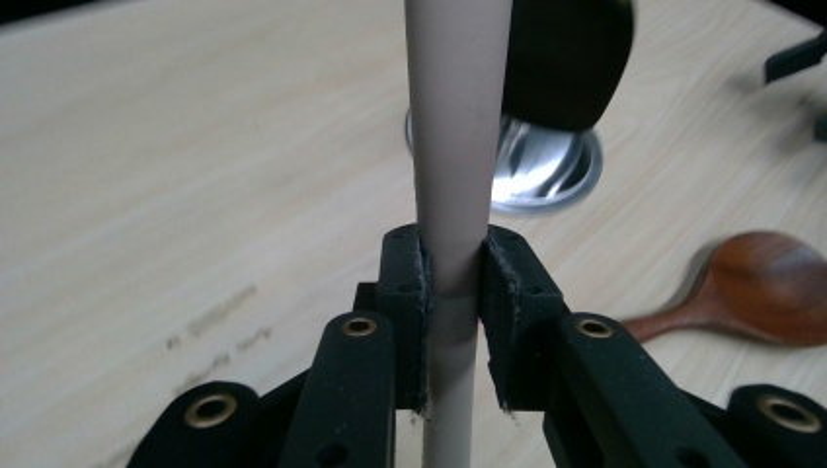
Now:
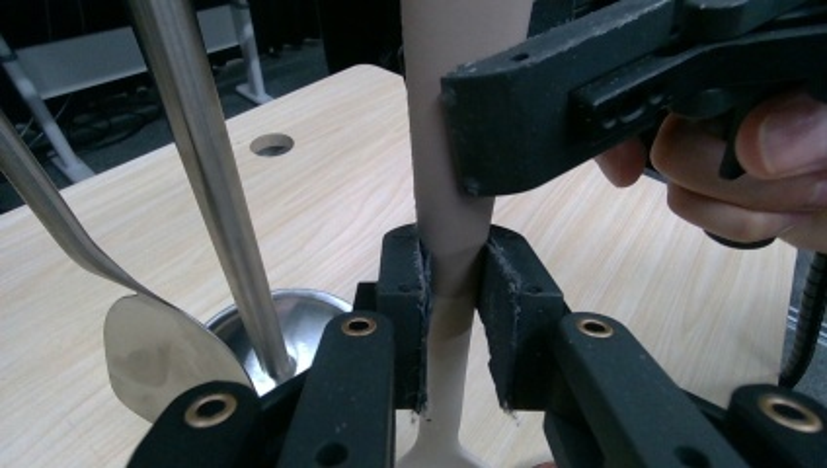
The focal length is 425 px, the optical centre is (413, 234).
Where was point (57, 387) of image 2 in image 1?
[312, 110]
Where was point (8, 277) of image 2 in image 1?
[244, 24]
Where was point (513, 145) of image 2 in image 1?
moved
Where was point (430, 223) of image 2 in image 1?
on the gripper
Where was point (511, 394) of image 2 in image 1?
on the gripper
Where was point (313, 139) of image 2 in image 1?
out of view
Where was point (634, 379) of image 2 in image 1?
on the gripper
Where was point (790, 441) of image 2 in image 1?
on the gripper
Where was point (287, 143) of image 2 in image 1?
out of view
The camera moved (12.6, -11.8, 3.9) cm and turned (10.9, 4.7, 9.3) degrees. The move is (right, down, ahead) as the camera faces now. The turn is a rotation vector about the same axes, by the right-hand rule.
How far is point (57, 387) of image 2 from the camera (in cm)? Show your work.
Match in image 1: (312, 110)
Lens distortion: small
Without the rotation = (312, 110) rotated by (-10.9, -4.7, -9.3) degrees = (266, 212)
Parallax in x = 266 - 57 = 209 px
Pixels from centre = 266 - 413 = -147 px
Depth = (focal length * move right - pixels from centre * move ahead) / parallax = (425 * 12.6 - (-147) * 3.9) / 209 = (5355 - (-573.3)) / 209 = 5928.3 / 209 = 28.4 cm
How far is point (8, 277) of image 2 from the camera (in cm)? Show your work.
Match in image 1: (244, 24)
Lens distortion: small
Without the rotation = (244, 24) rotated by (-10.9, -4.7, -9.3) degrees = (190, 142)
Parallax in x = 190 - 8 = 182 px
Pixels from centre = 190 - 413 = -223 px
Depth = (focal length * move right - pixels from centre * move ahead) / parallax = (425 * 12.6 - (-223) * 3.9) / 182 = (5355 - (-869.7)) / 182 = 6224.7 / 182 = 34.2 cm
